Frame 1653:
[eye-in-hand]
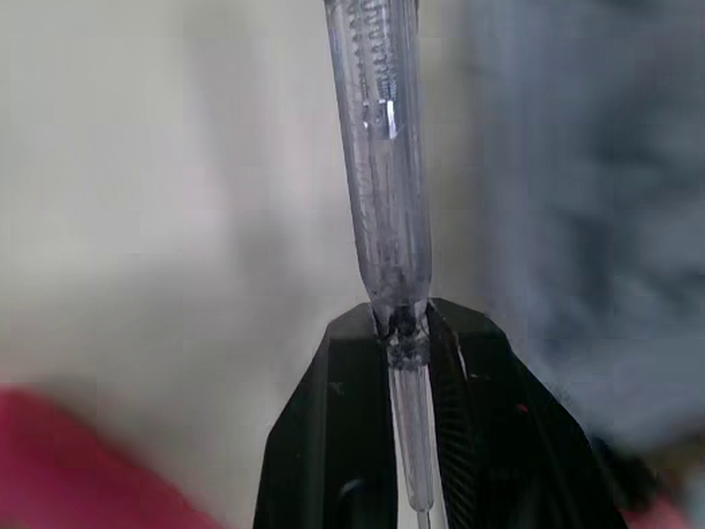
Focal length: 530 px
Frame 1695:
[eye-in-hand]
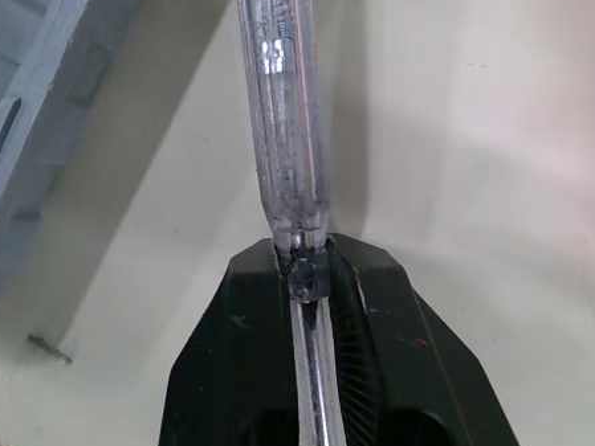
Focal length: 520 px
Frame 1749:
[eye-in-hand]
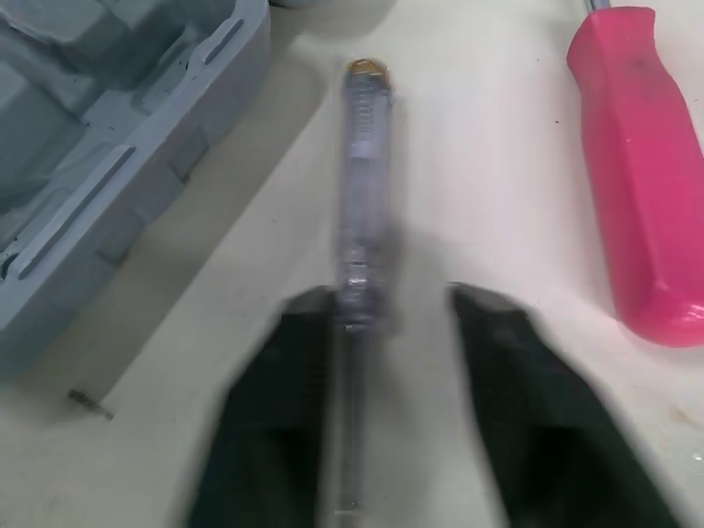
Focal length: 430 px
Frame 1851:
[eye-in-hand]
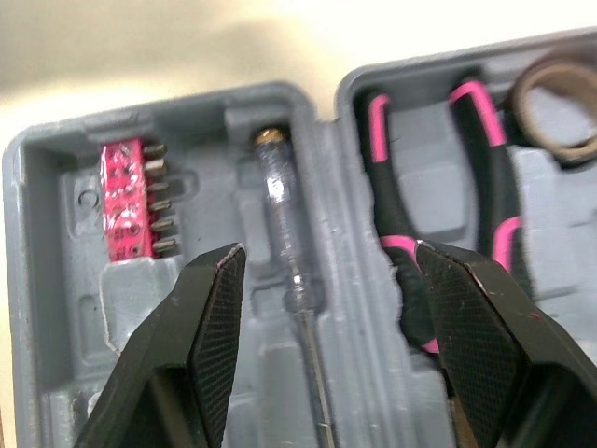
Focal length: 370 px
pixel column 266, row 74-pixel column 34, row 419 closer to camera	pixel column 34, row 419
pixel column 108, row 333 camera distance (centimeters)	12.6
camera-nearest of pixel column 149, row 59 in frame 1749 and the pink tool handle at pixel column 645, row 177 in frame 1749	pink tool handle at pixel column 645, row 177 in frame 1749
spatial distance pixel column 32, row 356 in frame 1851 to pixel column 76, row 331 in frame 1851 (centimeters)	1.5
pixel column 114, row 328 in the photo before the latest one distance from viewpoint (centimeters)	9.7
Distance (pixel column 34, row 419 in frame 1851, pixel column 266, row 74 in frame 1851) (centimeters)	15.4
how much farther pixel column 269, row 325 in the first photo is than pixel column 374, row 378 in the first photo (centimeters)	4.8
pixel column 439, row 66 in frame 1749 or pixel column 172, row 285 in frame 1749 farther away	pixel column 439, row 66 in frame 1749
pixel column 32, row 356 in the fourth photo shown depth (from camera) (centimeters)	12.6
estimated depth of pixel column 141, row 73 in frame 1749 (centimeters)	12.0
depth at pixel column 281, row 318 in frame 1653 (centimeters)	11.8
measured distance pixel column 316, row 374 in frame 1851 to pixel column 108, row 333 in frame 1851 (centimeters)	7.4
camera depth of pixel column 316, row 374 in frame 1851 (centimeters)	12.8
